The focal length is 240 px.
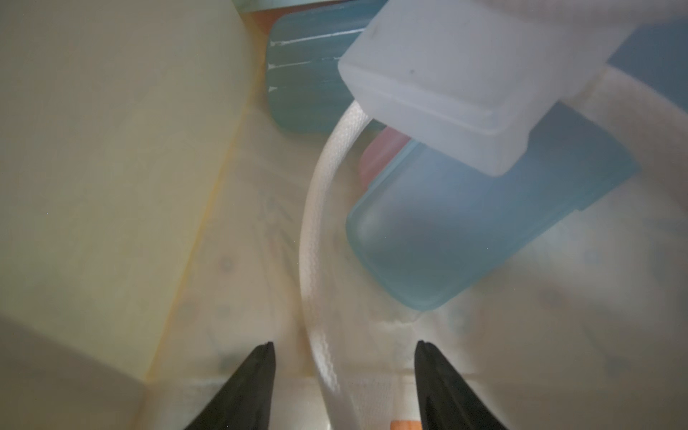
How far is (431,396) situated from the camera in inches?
3.11

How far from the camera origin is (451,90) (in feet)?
0.23

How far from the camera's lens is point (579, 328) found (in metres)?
0.14

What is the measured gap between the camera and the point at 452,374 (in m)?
0.07

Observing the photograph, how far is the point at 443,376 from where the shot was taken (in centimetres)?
7.4

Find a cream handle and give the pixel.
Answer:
(316,261)

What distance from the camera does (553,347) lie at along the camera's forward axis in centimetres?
14.7

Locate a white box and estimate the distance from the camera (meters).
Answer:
(446,85), 0.070 meters

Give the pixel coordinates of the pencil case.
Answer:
(464, 238)

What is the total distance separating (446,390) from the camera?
0.228 feet

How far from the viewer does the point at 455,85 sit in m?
0.07
